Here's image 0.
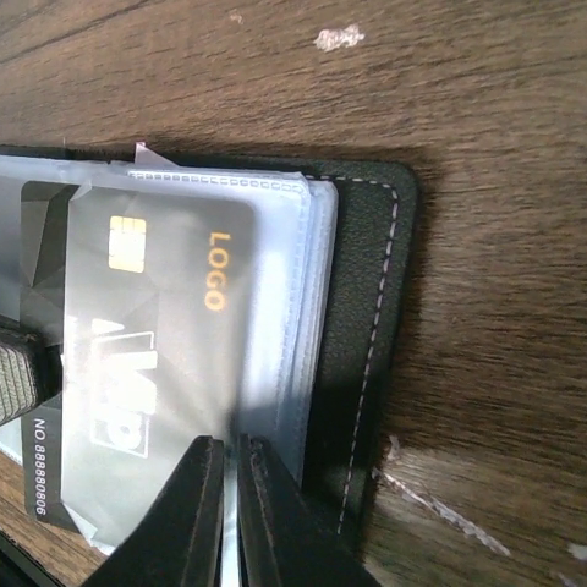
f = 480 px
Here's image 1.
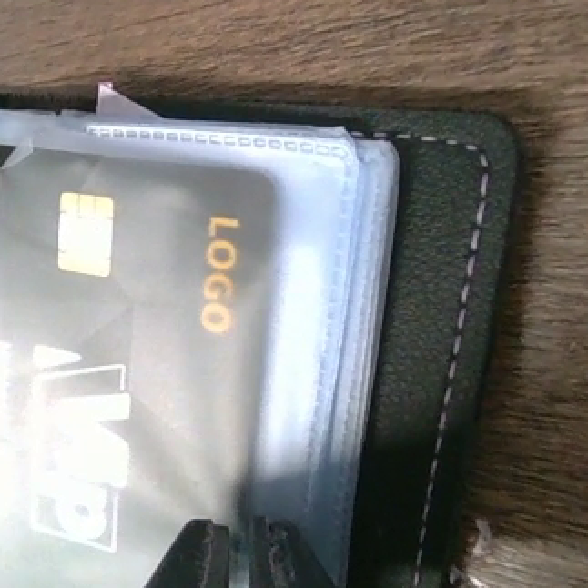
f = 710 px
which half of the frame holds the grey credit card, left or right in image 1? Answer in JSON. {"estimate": "left"}
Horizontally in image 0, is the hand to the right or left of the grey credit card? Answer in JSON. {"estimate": "right"}
